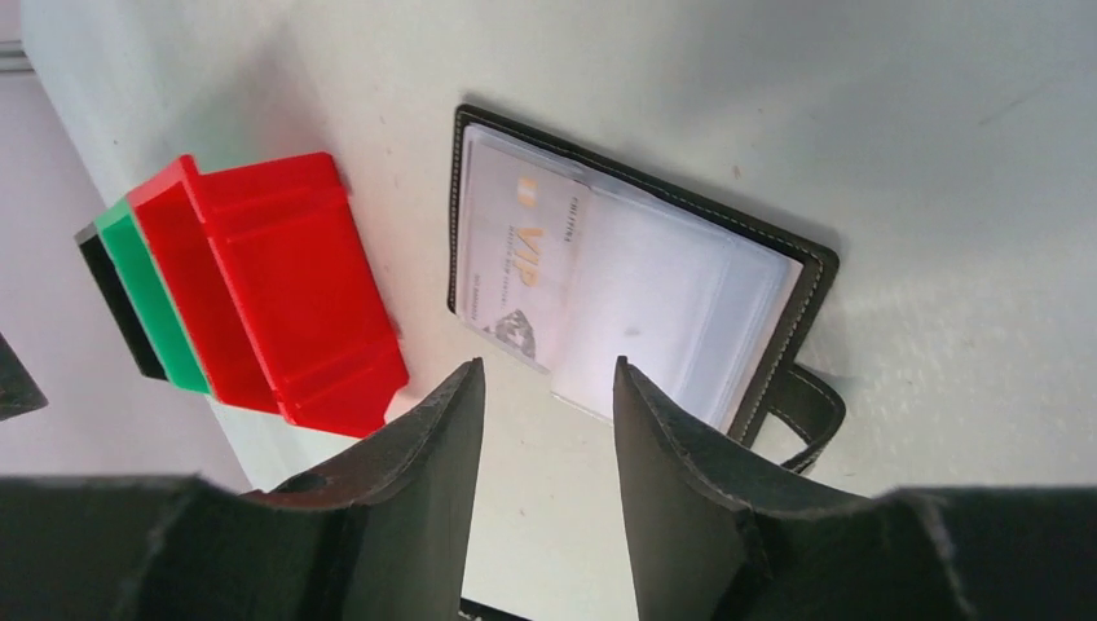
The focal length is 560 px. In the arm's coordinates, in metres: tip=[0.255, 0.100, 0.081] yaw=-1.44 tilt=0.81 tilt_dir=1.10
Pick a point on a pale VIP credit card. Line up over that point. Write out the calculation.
Pale VIP credit card: pixel (523, 207)
Where the gripper would land: (666, 298)
Gap right in the image ~ -0.064 m
Gap up in the image ~ 0.021 m
Image right, in the arm's axes = (cos(yaw), sin(yaw)) = (cos(-1.44), sin(-1.44)) = (0.130, -0.991)
Image up, in the arm's axes = (-sin(yaw), cos(yaw)) = (0.991, 0.130)
Move = gap right * image right + gap up * image up = -0.064 * (0.130, -0.991) + 0.021 * (0.991, 0.130) = (0.012, 0.066) m
New position = tip + move = (0.255, 0.100) + (0.012, 0.066) = (0.267, 0.166) m
Length of the move = sqrt(0.012**2 + 0.066**2) = 0.067 m
Lined up before moving (within 0.02 m)? 0.067 >= 0.02, so no
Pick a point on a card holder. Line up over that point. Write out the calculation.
Card holder: pixel (607, 265)
Where the gripper would land: (666, 298)
Gap right in the image ~ -0.024 m
Gap up in the image ~ 0.006 m
Image right, in the arm's axes = (cos(yaw), sin(yaw)) = (cos(-1.44), sin(-1.44)) = (0.130, -0.991)
Image up, in the arm's axes = (-sin(yaw), cos(yaw)) = (0.991, 0.130)
Move = gap right * image right + gap up * image up = -0.024 * (0.130, -0.991) + 0.006 * (0.991, 0.130) = (0.003, 0.025) m
New position = tip + move = (0.255, 0.100) + (0.003, 0.025) = (0.258, 0.125) m
Length of the move = sqrt(0.003**2 + 0.025**2) = 0.025 m
Lined up before moving (within 0.02 m)? 0.025 >= 0.02, so no
